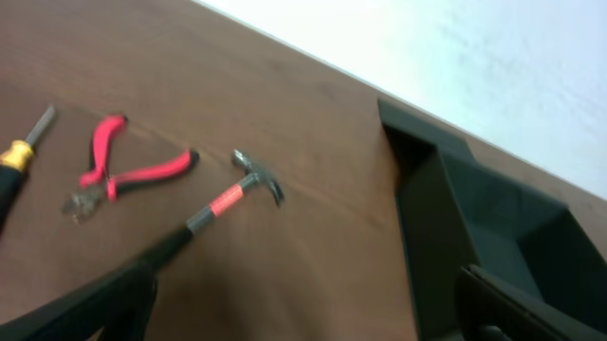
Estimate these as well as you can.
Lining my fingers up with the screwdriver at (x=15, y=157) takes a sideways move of one hundred ninety-three millimetres left.
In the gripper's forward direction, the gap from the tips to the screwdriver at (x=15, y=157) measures one hundred sixteen millimetres.
